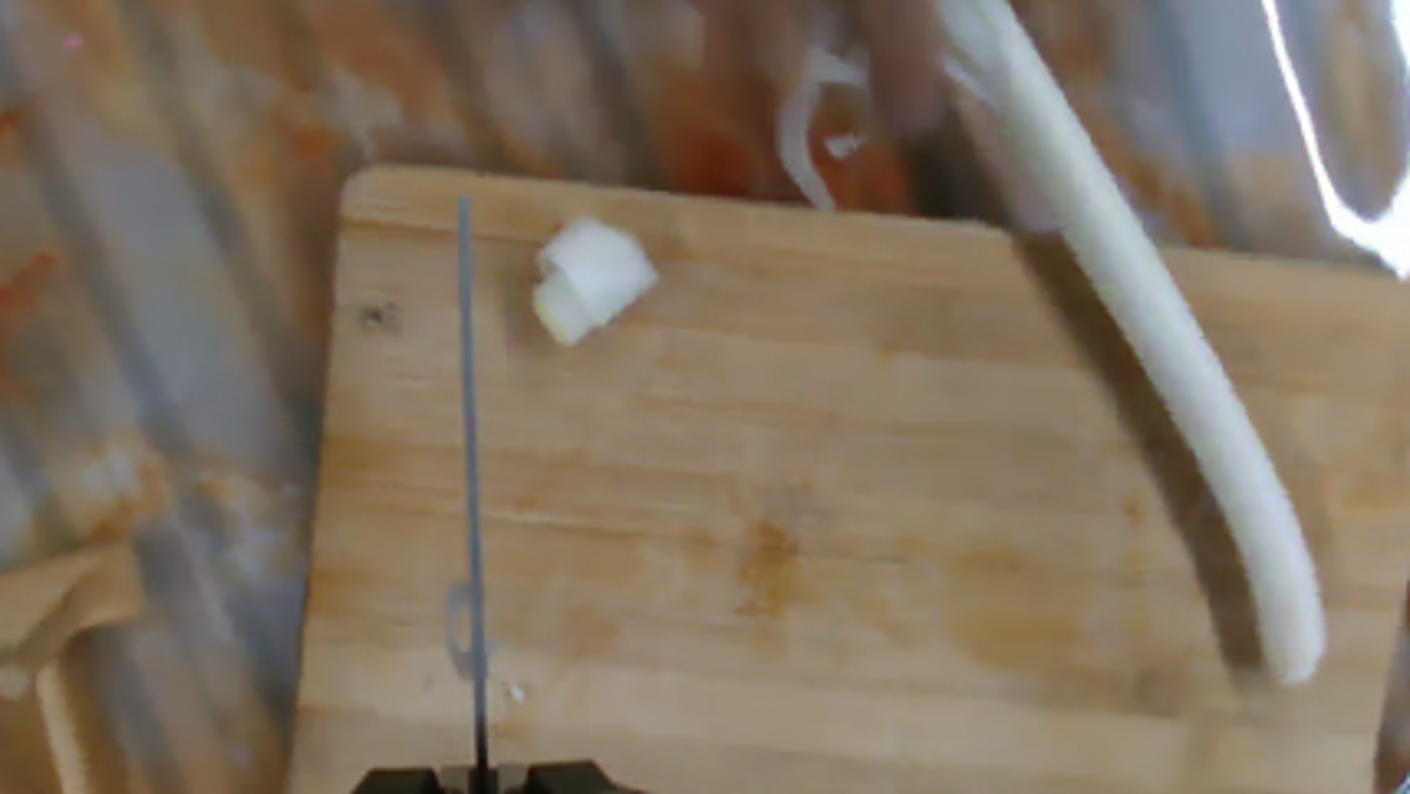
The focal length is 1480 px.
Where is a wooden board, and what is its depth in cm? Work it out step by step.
Pixel: (854, 535)
Edges: (318, 517), (1392, 643)
Span in the image = sqrt((1392 - 318)^2 + (643 - 517)^2) = 1081 px
Real span: about 33.0 cm
Distance from the camera = focal length * real span / span in the image = 1480 * 33.0 / 1081 = 45.2 cm
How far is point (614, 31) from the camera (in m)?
0.436
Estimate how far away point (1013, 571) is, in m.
0.447
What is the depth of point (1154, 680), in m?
0.454
